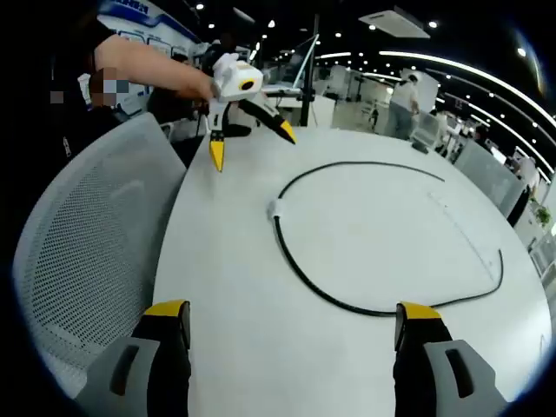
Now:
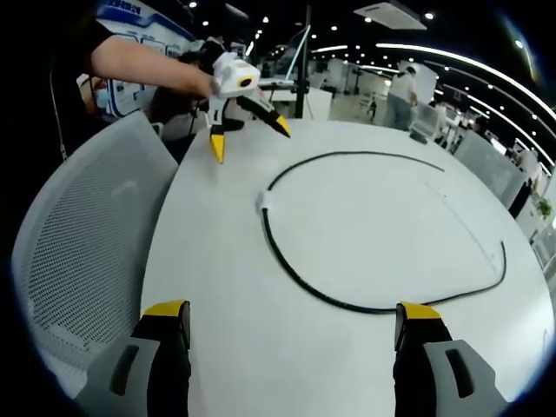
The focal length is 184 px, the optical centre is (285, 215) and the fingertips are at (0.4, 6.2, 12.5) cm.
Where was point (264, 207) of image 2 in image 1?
[275, 214]
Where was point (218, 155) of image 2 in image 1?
[217, 163]
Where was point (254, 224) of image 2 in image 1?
[266, 231]
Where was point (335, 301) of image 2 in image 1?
[344, 304]
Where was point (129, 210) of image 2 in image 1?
[138, 212]
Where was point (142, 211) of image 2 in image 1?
[150, 213]
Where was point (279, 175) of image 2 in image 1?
[288, 183]
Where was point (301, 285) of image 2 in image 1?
[313, 290]
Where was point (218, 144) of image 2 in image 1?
[218, 151]
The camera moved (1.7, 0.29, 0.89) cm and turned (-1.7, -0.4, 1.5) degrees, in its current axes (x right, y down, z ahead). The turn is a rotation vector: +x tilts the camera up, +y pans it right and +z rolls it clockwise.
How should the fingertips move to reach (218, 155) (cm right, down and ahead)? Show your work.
Same point in image 1: (217, 163)
Lens distortion: too large to triangulate
Estimated depth ≈ 27.3 cm
Right of the camera ≈ -10.7 cm
Down from the camera ≈ -9.6 cm
Offset = (right, down, depth) − fingertips = (-10.7, -9.6, 27.3) − (0.4, 6.2, 12.5) = (-11.1, -15.8, 14.8) cm
Between the fingers? no
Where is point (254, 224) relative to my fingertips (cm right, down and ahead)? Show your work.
Same point in image 1: (266, 231)
Lens distortion: small
With the camera's turn undone = (266, 231) rotated by (1.7, 0.4, -1.5) degrees = (268, 226)
Disparity in x = 268 − 254 = 14 px
Pixels from centre = 268 − 285 = -17 px
Depth = (focal length × move right − pixels from centre × move ahead) / disparity = (184 × 1.7 − (-17) × 0.89) / 14 = (312.8 − (-15.13)) / 14 = 327.93 / 14 = 23.4 cm
Right of the camera = (x − centre x) × depth / focal length = (254 − 285) × 23.4 / 184 = -3.9 cm
Down from the camera = (y − centre y) × depth / focal length = (224 − 215) × 23.4 / 184 = 1.1 cm
Offset = (right, down, depth) − fingertips = (-3.9, 1.1, 23.4) − (0.4, 6.2, 12.5) = (-4.3, -5.1, 10.9) cm
Between the fingers? no
